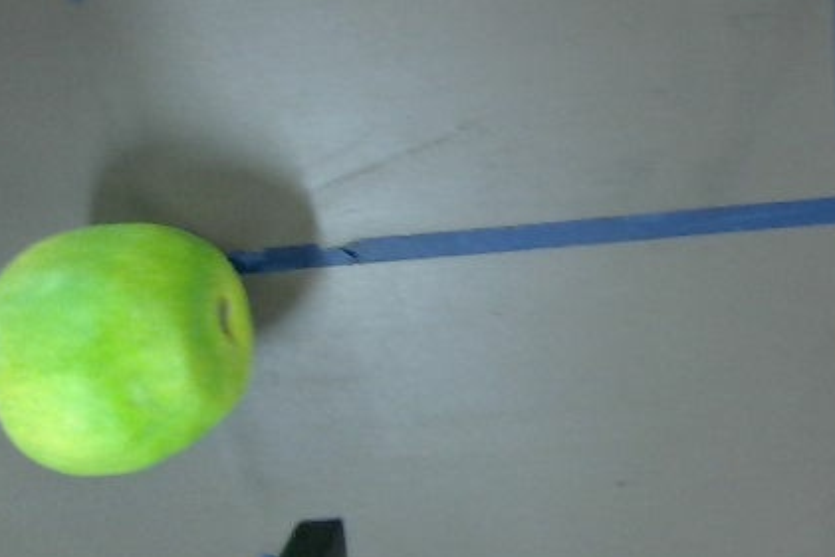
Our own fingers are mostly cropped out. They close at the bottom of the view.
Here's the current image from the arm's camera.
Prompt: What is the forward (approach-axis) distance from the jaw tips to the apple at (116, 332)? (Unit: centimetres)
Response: 11.7 cm.

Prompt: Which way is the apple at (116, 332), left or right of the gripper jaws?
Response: Left.

